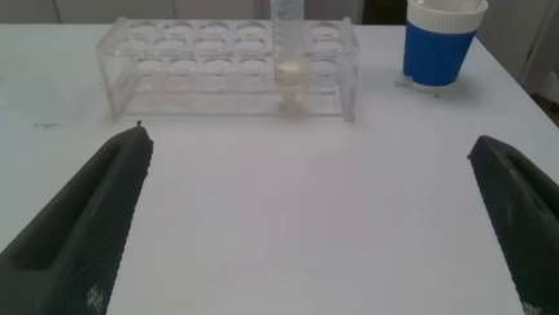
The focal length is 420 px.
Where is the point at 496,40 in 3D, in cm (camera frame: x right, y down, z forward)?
(78.8, -42.4, 153.5)

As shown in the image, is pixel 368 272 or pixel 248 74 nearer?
pixel 368 272

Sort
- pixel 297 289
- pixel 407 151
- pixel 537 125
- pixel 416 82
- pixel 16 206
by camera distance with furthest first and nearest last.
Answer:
pixel 416 82 → pixel 537 125 → pixel 407 151 → pixel 16 206 → pixel 297 289

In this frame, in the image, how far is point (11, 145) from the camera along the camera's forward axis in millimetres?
383

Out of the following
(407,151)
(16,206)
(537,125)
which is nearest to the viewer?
(16,206)

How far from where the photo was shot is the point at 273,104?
421 mm

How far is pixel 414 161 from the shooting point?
1.206ft

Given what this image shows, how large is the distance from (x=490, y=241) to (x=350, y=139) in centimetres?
14.7

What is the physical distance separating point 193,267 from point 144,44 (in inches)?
9.05

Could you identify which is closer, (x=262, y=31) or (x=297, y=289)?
(x=297, y=289)

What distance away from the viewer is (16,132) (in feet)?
1.309

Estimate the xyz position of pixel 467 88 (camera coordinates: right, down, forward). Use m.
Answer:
(0.206, -0.075, 0.463)

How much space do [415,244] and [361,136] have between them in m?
0.129

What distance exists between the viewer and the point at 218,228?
12.06 inches

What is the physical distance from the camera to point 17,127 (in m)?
0.405

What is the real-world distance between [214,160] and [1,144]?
20.2 cm

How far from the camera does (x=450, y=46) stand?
420mm

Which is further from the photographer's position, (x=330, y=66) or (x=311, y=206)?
(x=330, y=66)

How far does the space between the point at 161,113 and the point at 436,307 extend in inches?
11.84

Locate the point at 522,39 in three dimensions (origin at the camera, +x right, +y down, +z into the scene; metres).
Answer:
(0.862, -0.419, 1.499)

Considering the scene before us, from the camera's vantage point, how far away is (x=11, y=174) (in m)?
0.352

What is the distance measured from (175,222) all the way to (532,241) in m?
0.257

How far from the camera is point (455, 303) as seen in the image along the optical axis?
0.260m
